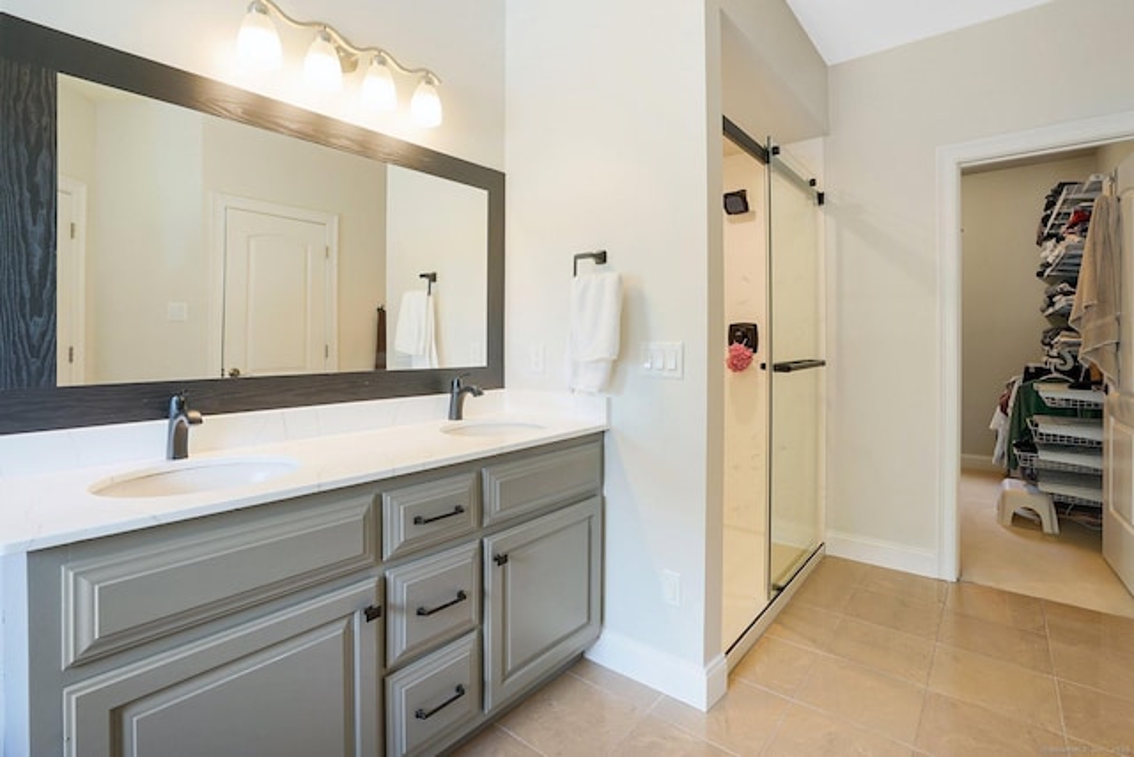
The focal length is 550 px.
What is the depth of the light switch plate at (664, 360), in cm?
181.6
